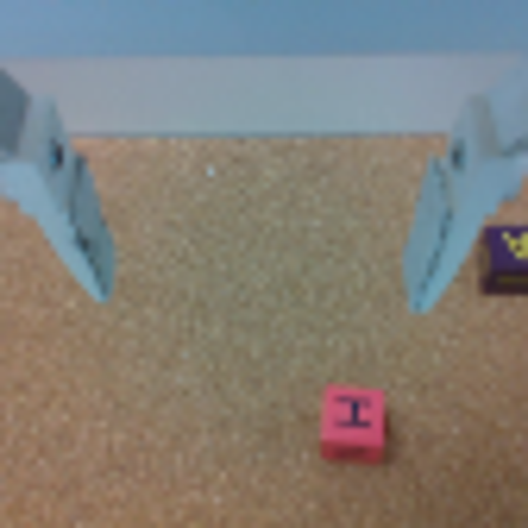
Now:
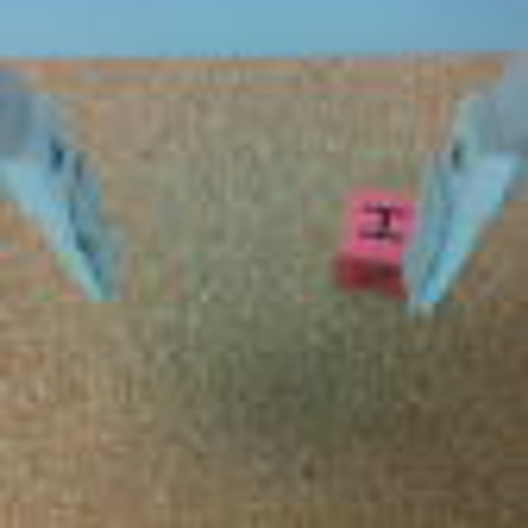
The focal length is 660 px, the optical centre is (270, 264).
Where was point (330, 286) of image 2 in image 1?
[319, 461]
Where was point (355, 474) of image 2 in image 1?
out of view
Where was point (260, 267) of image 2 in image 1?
[263, 450]
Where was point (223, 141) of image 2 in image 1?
[224, 346]
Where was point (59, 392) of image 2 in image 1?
out of view
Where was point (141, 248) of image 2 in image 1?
[169, 443]
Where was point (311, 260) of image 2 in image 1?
[302, 441]
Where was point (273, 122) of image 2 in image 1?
[262, 327]
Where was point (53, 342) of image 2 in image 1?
out of view
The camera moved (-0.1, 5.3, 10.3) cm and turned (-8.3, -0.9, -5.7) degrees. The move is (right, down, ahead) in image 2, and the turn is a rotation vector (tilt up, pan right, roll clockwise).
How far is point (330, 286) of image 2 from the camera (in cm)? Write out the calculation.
In image 1: (319, 461)
Lens distortion: small
Without the rotation = (319, 461) rotated by (8.3, 0.9, 5.7) degrees = (313, 365)
Shift in y = 365 - 286 = 79 px
Pixels from centre = 365 - 264 = 101 px
Depth = (focal length · move down - pixels from centre · move ahead) / shift = (660 · 5.3 - 101 · 10.3) / 79 = (3498 - 1040.3) / 79 = 2457.7 / 79 = 31.1 cm
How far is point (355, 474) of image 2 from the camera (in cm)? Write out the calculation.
In image 1: out of view, so can't triangulate
Depth by eye ≈ 27.6 cm
